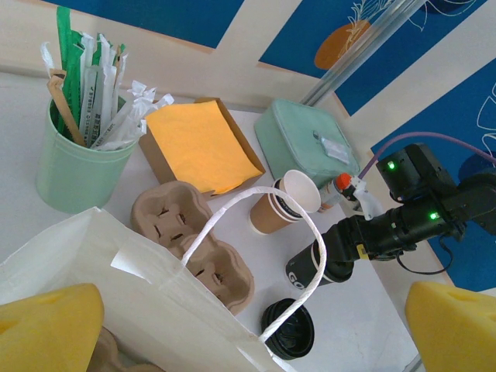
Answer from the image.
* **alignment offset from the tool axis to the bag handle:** 1.2 cm to the right / 10.7 cm down
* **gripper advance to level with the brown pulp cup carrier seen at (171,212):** 34.5 cm
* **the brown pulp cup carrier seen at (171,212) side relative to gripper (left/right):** Left
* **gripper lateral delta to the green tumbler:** 21.0 cm to the left
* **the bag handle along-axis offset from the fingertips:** 7.4 cm
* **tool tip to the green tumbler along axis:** 26.6 cm
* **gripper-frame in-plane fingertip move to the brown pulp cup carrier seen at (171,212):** 12.5 cm to the left / 17.5 cm down
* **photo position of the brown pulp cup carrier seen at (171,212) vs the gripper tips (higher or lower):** Higher
